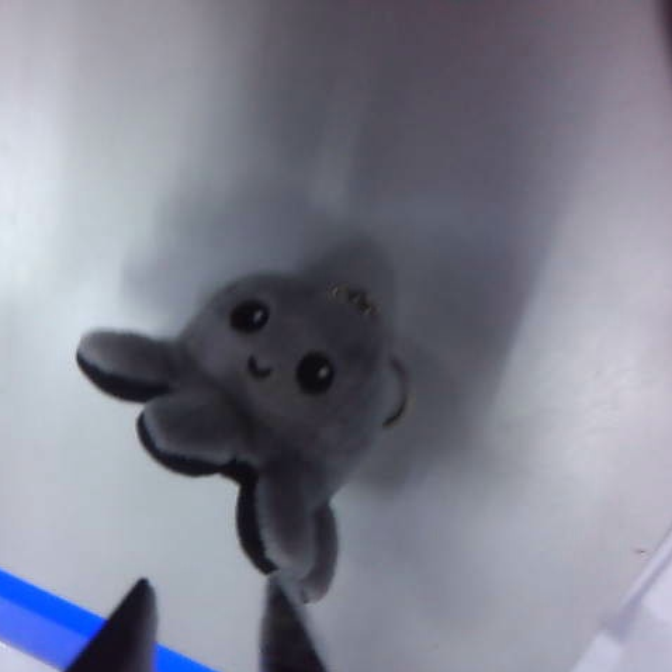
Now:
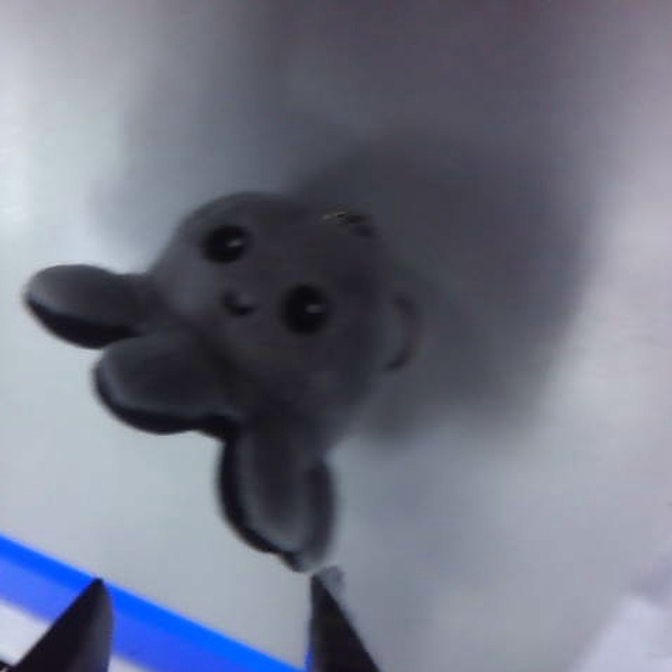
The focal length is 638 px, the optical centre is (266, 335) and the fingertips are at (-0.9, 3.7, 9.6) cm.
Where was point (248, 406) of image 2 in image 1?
[265, 454]
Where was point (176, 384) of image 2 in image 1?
[206, 434]
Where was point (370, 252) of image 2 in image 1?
[371, 326]
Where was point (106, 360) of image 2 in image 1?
[148, 413]
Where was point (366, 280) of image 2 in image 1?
[367, 350]
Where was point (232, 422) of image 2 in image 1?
[252, 468]
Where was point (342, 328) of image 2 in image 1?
[346, 390]
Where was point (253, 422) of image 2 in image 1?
[270, 468]
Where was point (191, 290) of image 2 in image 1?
[220, 355]
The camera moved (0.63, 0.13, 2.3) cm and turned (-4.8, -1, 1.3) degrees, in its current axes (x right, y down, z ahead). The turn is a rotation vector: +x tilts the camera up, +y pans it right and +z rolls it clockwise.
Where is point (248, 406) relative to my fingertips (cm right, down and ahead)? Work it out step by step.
Same point in image 1: (265, 454)
Lens distortion: small
Corrected for the turn = (265, 454) rotated by (4.8, 1, -1.3) degrees = (278, 399)
Disparity in x = 278 - 248 = 30 px
Pixels from centre = 278 - 266 = 12 px
Depth = (focal length × move right - pixels from centre × move ahead) / disparity = (638 × 0.63 - 12 × 2.3) / 30 = (401.94 - 27.6) / 30 = 374.34 / 30 = 12.5 cm
Right of the camera = (x - centre x) × depth / focal length = (248 - 266) × 12.5 / 638 = -0.4 cm
Down from the camera = (y - centre y) × depth / focal length = (406 - 335) × 12.5 / 638 = 1.4 cm
Offset = (right, down, depth) - fingertips = (-0.4, 1.4, 12.5) - (-0.9, 3.7, 9.6) = (0.5, -2.3, 2.9) cm
Would the fingertips close on that exact spot? no
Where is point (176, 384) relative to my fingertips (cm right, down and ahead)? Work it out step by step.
Same point in image 1: (206, 434)
Lens distortion: small
Corrected for the turn = (206, 434) rotated by (4.8, 1, -1.3) degrees = (219, 381)
Disparity in x = 219 - 176 = 43 px
Pixels from centre = 219 - 266 = -47 px
Depth = (focal length × move right - pixels from centre × move ahead) / disparity = (638 × 0.63 - (-47) × 2.3) / 43 = (401.94 - (-108.1)) / 43 = 510.04 / 43 = 11.9 cm
Right of the camera = (x - centre x) × depth / focal length = (176 - 266) × 11.9 / 638 = -1.7 cm
Down from the camera = (y - centre y) × depth / focal length = (384 - 335) × 11.9 / 638 = 0.9 cm
Offset = (right, down, depth) - fingertips = (-1.7, 0.9, 11.9) - (-0.9, 3.7, 9.6) = (-0.8, -2.8, 2.3) cm
Would the fingertips close on that exact spot? no
